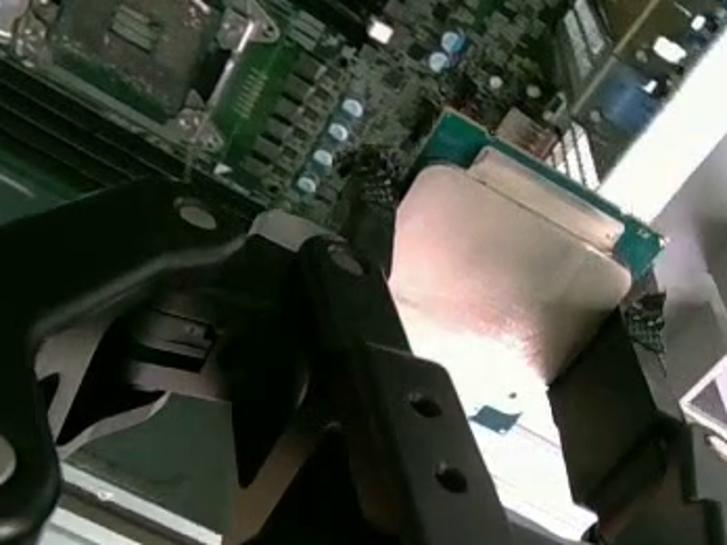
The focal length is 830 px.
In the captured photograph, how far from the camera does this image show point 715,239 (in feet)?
1.24

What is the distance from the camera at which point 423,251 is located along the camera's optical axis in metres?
0.14

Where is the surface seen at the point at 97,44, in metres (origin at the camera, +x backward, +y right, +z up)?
(-0.358, -0.109, 0.093)

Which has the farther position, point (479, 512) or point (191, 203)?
point (191, 203)

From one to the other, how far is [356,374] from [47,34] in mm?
319

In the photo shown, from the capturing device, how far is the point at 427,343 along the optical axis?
5.87 inches

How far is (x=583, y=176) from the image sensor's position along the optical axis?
0.876 ft

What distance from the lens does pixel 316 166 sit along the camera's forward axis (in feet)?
1.22

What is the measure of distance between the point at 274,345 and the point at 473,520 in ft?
0.14

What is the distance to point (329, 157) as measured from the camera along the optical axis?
0.36 m

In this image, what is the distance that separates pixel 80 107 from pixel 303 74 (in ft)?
0.33

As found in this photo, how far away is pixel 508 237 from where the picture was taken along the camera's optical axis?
5.46 inches

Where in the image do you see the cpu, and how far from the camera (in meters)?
(498, 264), 0.141 meters

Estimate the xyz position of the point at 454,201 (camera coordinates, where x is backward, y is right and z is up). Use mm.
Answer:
(-136, 15, 11)

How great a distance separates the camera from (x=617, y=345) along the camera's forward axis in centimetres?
14.0

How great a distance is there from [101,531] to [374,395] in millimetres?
233

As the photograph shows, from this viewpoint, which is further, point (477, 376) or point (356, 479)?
point (477, 376)

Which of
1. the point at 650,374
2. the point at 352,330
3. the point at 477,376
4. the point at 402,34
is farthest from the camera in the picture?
the point at 402,34
